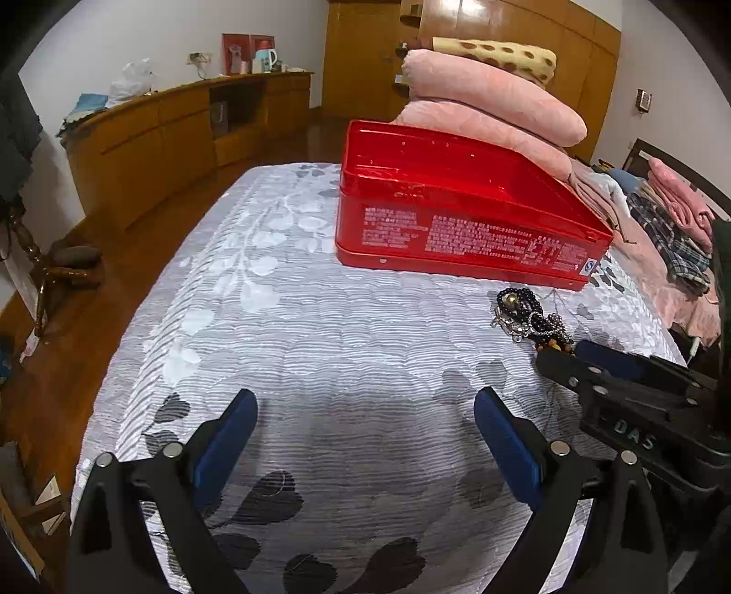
For the log: distance between the point at x=303, y=400 and the point at x=138, y=419? In meters, please. Number only. -> 0.09
Distance of the point at x=138, y=419 from the lens? In meters, please. Number only. -> 0.10
So how far is the point at x=299, y=128 from the point at x=437, y=470? In meters, please. Number only. -> 2.82
I wonder if the point at x=196, y=184 is further away from the camera than the point at x=303, y=400. -> Yes
For this image, is the point at x=437, y=470 less than 0.16 metres away from the camera? -> Yes
Quick one: depth of the point at x=232, y=258? In meters, please. Number only. -> 0.19
Kindly provide the distance between the point at x=196, y=184 and the point at x=232, y=258. In meters, please. Number only. -> 1.60
ok so the point at x=335, y=257 and the point at x=299, y=128, which one is further away from the camera in this shot -> point at x=299, y=128
